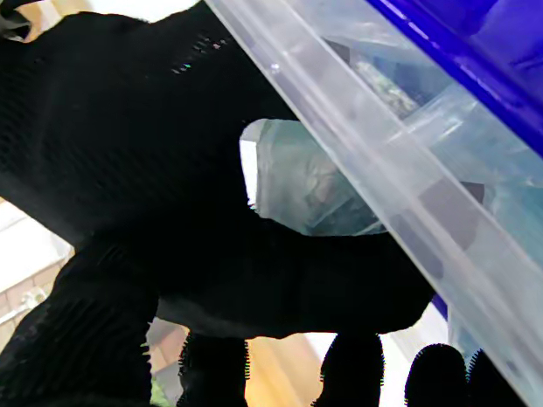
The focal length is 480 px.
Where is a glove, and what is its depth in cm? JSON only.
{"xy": [92, 119], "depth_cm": 11.0}
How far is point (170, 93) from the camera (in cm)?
11.1
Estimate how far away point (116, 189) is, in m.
0.113
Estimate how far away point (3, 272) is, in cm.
48.8
